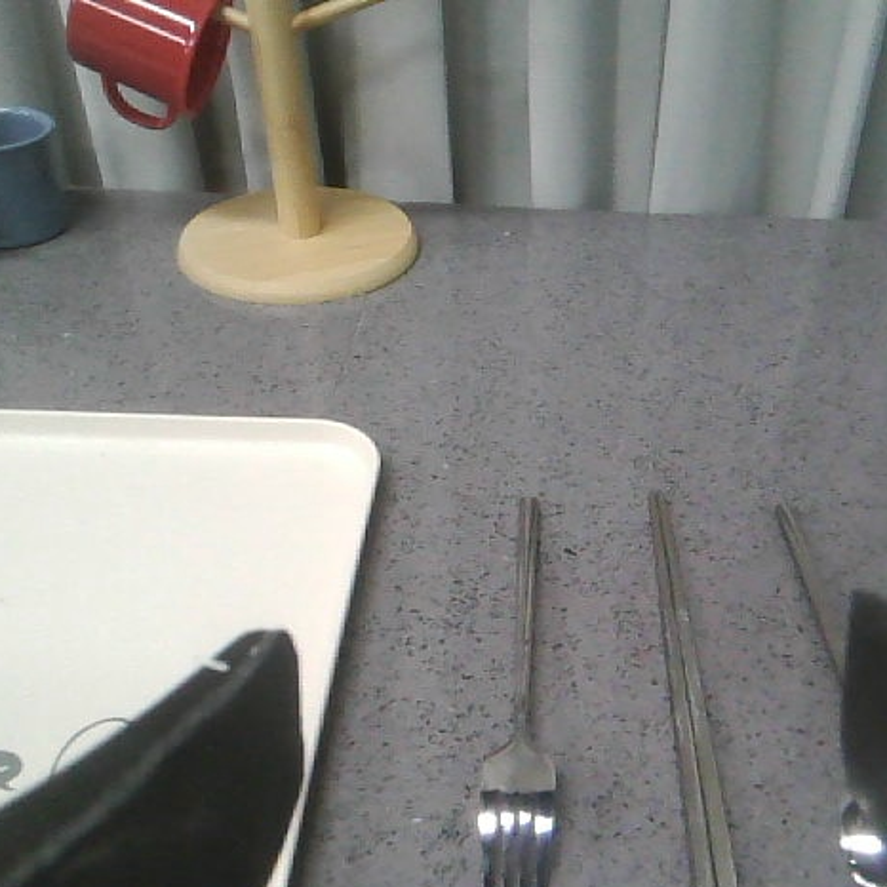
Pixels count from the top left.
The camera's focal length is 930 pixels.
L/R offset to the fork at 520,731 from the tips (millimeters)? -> 18 millimeters to the left, approximately.
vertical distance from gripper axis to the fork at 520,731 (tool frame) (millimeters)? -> 138 millimeters down in the tool frame.
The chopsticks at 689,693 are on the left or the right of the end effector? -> Looks like right.
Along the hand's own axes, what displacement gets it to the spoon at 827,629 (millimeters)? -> Go 100 millimeters to the right, 131 millimeters down and 224 millimeters forward.
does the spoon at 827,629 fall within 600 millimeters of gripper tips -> yes
